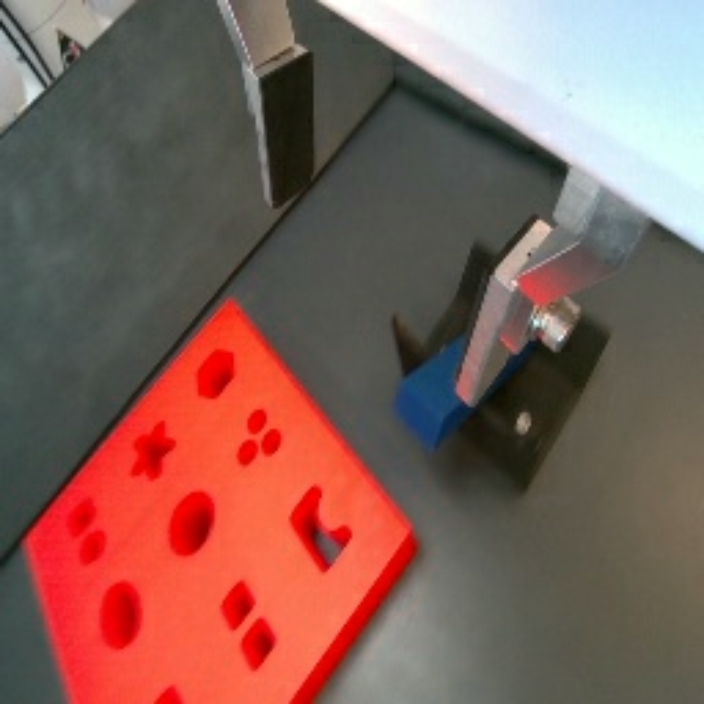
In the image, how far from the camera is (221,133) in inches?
17.88

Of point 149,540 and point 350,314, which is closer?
point 149,540

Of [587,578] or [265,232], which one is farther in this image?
[265,232]

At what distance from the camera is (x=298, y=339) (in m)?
0.426

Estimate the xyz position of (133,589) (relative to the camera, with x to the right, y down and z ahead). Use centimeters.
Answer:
(-16.2, 13.6, 32.9)

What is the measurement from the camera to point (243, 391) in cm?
35.8

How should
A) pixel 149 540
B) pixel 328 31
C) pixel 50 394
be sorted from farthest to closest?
pixel 328 31 > pixel 50 394 > pixel 149 540

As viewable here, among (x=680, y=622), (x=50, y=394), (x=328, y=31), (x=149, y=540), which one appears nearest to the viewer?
(x=680, y=622)

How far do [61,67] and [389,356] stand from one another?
494mm

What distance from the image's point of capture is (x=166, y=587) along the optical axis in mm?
313

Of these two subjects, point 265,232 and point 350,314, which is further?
point 265,232

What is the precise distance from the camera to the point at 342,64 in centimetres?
49.5

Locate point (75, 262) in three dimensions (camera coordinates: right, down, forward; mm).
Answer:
(-261, -68, 416)

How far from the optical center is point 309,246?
46.8 cm

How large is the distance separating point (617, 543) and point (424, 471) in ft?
0.452

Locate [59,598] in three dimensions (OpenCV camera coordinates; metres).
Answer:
(-0.221, 0.142, 0.331)

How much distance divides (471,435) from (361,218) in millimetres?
218

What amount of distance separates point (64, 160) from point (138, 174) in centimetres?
6.5

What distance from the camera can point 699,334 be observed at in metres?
0.334

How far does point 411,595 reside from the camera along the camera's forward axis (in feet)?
1.041

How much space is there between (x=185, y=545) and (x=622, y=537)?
12.64 inches

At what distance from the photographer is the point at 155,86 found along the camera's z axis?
42.9cm

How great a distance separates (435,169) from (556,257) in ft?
1.296
